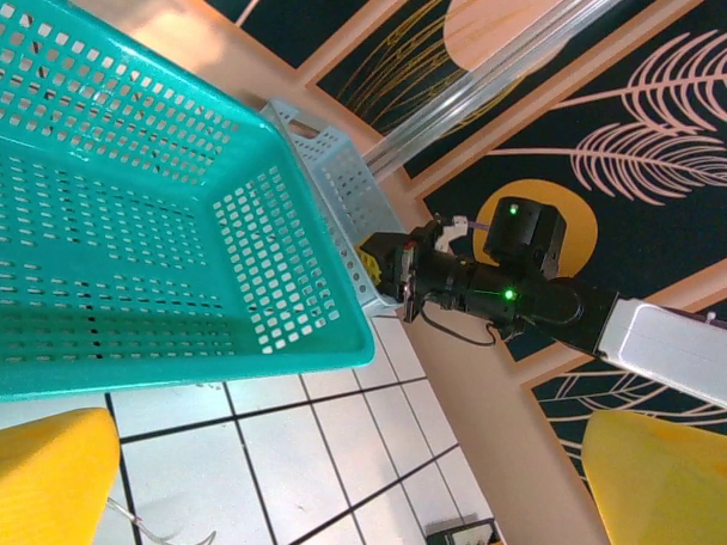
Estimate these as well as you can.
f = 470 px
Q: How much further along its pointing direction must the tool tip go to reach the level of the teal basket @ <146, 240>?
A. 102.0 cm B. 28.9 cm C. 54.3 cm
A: B. 28.9 cm
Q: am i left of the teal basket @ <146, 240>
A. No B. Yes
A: A. No
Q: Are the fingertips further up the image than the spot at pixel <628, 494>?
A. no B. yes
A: B. yes
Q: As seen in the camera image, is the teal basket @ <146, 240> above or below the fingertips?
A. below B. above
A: B. above
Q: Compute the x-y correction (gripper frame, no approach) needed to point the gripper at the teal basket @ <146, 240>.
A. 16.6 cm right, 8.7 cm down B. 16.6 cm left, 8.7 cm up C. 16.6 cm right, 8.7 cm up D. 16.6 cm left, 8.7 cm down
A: D. 16.6 cm left, 8.7 cm down
